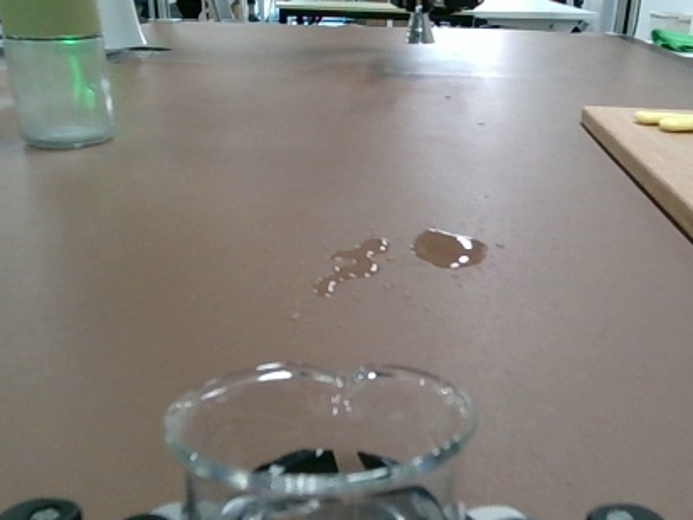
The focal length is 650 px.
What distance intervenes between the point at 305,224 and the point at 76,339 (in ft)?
0.487

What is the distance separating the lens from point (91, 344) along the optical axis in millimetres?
260

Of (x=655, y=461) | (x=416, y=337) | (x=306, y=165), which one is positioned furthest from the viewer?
(x=306, y=165)

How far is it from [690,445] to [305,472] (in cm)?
13.2

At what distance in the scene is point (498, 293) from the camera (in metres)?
0.295

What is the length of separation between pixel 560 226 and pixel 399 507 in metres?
0.286

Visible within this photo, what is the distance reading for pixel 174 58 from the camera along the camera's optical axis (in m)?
1.015

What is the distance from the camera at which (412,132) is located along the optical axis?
58.4cm

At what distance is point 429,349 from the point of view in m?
0.254

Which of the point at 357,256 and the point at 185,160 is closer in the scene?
the point at 357,256

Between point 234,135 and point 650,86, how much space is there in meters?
0.590

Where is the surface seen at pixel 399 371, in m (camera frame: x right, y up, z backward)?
(0.020, -0.041, -0.240)

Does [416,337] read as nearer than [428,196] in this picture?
Yes

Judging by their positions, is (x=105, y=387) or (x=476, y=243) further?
(x=476, y=243)

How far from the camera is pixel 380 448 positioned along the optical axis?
0.630ft

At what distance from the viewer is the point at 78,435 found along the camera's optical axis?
0.211 m

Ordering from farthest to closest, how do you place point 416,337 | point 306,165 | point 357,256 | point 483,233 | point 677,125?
point 677,125 > point 306,165 > point 483,233 > point 357,256 > point 416,337

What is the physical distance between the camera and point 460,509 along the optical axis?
0.131 meters

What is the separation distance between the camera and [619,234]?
1.177 feet

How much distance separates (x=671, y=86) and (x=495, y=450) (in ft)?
2.659

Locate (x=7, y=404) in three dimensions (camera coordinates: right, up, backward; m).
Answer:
(-0.113, -0.048, -0.226)

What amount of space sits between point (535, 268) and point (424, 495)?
0.701 feet

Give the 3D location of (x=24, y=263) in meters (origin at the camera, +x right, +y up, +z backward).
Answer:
(-0.157, -0.001, -0.330)
